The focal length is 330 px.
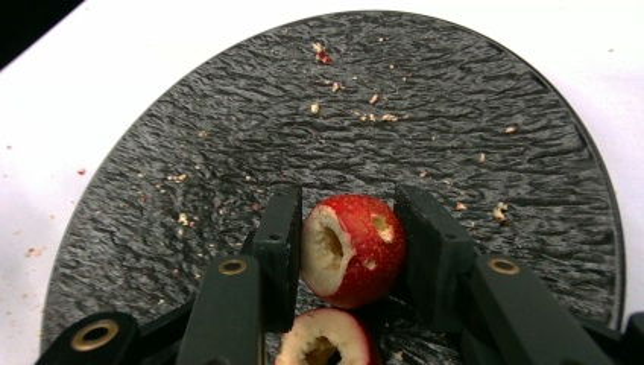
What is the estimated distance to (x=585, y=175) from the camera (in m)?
0.094

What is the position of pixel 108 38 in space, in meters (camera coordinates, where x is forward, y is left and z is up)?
(0.304, 0.198, 0.133)

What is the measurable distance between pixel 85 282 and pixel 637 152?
218 millimetres

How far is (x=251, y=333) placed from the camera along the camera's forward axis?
0.048m

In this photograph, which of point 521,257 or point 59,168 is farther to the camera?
point 59,168

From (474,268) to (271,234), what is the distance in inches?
1.63

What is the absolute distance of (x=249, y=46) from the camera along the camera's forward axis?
0.180 m

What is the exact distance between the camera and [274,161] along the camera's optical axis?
0.495 ft

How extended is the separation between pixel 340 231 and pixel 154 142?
0.136 m

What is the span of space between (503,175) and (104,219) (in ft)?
0.560

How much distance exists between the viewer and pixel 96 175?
0.548 feet

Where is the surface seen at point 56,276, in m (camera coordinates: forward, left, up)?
(0.141, 0.114, -0.041)

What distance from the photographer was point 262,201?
0.143 meters

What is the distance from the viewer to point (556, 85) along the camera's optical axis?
13.5cm

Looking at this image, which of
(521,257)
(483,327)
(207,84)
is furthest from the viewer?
(207,84)

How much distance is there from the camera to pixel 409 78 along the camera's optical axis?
14.2cm

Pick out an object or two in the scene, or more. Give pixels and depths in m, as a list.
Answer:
- cored red fruit [353,247]: 0.076 m

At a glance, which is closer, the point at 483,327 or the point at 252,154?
the point at 483,327
